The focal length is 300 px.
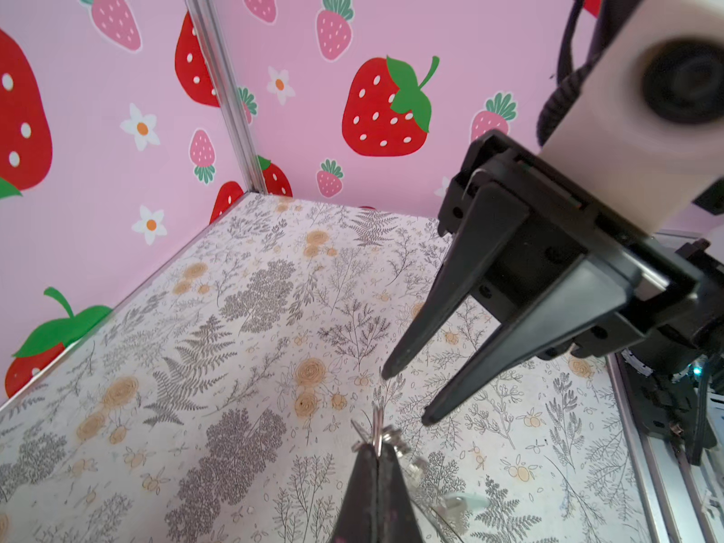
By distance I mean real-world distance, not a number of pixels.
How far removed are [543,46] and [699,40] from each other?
1.752 feet

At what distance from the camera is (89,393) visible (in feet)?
1.305

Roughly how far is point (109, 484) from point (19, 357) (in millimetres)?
242

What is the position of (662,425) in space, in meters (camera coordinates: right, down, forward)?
(0.331, 0.157, 0.308)

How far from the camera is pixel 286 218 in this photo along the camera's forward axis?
0.661 metres

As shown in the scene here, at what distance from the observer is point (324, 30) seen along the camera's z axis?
552 mm

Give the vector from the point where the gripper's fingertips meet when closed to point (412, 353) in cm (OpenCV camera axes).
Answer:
(1.5, -2.7, 1.8)

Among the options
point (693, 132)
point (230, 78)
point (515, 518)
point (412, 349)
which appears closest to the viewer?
point (693, 132)

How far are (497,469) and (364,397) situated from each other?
0.159m

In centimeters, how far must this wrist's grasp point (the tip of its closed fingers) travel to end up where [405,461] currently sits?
26.2

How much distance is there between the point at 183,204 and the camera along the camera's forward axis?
2.066 feet

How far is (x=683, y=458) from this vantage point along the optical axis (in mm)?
295

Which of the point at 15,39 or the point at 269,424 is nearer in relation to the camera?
the point at 269,424

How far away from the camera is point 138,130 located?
0.534 meters

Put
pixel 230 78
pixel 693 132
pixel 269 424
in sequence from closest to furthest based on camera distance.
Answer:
pixel 693 132 < pixel 269 424 < pixel 230 78

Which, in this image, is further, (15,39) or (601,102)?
(15,39)

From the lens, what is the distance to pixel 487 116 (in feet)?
1.770

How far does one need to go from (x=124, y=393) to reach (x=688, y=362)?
2.233 ft

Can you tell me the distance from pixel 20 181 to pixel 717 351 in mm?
804

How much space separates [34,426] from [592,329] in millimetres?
568

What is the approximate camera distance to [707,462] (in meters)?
0.287

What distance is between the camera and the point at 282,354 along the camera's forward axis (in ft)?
1.374

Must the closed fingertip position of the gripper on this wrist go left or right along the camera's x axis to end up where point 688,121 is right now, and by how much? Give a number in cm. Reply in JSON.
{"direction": "right", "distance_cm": 6.7}

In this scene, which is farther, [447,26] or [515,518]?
[447,26]

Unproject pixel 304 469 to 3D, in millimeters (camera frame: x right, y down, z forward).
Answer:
(-60, 196, 315)

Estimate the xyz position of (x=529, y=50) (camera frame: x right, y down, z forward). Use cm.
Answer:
(25.8, -31.6, 46.6)

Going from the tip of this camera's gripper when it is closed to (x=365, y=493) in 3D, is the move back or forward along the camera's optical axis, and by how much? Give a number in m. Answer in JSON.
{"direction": "back", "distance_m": 0.022}
